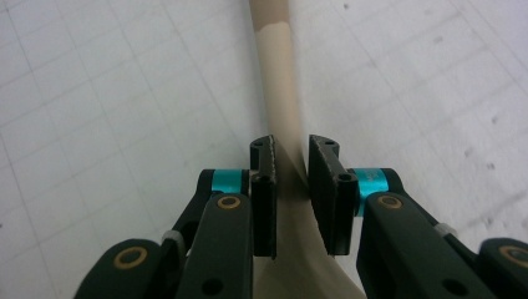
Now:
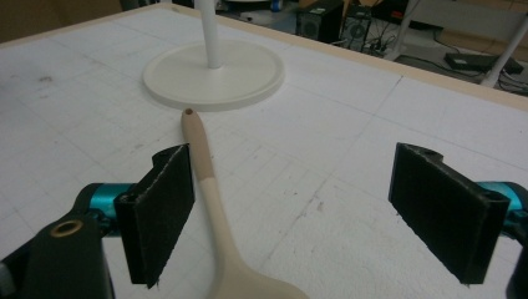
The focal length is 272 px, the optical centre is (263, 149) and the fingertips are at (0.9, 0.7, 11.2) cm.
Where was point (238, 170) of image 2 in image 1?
[388, 61]
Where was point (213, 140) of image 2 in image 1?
out of view
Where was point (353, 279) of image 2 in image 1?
out of view
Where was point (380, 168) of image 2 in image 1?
out of view
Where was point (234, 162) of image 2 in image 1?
[385, 41]
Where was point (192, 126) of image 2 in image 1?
out of view
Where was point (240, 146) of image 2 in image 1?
[415, 0]
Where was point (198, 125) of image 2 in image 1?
out of view
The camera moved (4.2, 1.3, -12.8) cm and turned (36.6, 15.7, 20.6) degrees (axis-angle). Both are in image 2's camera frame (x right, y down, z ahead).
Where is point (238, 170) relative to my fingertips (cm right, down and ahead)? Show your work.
Same point in image 1: (388, 61)
Lens distortion: small
Without the rotation = (388, 61) rotated by (-36.6, -15.7, -20.6) degrees = (299, 216)
Disparity in x = 299 - 238 = 61 px
Pixels from centre = 299 - 263 = 36 px
Depth = (focal length × move right - pixels from centre × move ahead) / disparity = (272 × 4.2 - 36 × (-12.8)) / 61 = (1142.4 - (-460.8)) / 61 = 1603.2 / 61 = 26.3 cm
Right of the camera = (x - centre x) × depth / focal length = (238 - 263) × 26.3 / 272 = -2.4 cm
Down from the camera = (y - centre y) × depth / focal length = (170 - 149) × 26.3 / 272 = 2.0 cm
From the fingertips = (right, down, depth) - fingertips = (-2.4, 2.0, 26.3) - (0.9, 0.7, 11.2) = (-3.3, 1.3, 15.1) cm
Between the fingers? no
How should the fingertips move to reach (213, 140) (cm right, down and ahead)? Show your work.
Same point in image 1: out of view, so can't triangulate
Depth ≈ 29.9 cm
Right of the camera = (x - centre x) × depth / focal length = (213 - 263) × 29.9 / 272 = -5.5 cm
Down from the camera = (y - centre y) × depth / focal length = (140 - 149) × 29.9 / 272 = -1.0 cm
From the fingertips = (right, down, depth) - fingertips = (-5.5, -1.0, 29.9) - (0.9, 0.7, 11.2) = (-6.4, -1.7, 18.7) cm
Between the fingers? no
